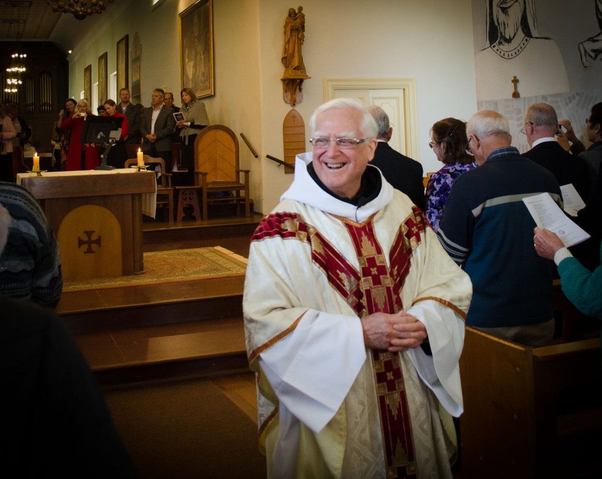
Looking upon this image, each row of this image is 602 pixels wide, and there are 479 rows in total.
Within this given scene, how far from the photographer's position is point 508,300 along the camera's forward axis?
8.84 ft

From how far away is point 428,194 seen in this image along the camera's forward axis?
3.66 meters

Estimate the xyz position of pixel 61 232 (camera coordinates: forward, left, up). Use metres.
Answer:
(5.63, 2.01, 0.06)

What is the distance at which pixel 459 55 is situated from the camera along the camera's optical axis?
10427mm

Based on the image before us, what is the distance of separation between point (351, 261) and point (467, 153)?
1.96 meters

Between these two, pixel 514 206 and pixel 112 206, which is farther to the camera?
pixel 112 206

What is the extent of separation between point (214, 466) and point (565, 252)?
6.09 feet

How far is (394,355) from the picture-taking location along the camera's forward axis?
6.81 feet

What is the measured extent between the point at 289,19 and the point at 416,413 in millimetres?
7959

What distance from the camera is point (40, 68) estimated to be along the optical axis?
23480 millimetres

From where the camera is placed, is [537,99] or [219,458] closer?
[219,458]

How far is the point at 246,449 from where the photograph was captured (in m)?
3.33

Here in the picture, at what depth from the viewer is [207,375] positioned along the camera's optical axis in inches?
172

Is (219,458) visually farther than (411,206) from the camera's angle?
Yes

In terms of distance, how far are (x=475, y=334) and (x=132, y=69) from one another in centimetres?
1544

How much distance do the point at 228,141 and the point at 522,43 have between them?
5.68 metres

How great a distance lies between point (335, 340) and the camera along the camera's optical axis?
1901 millimetres

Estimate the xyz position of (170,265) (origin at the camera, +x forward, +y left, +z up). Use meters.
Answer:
(6.53, 1.27, -0.25)

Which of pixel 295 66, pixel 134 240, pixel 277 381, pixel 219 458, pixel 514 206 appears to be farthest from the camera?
pixel 295 66

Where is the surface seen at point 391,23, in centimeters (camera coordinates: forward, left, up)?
(995, -133, 319)

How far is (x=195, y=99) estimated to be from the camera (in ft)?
34.9

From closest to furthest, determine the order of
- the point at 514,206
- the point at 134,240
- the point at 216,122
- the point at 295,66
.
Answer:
the point at 514,206
the point at 134,240
the point at 295,66
the point at 216,122

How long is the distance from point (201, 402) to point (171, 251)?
363 centimetres
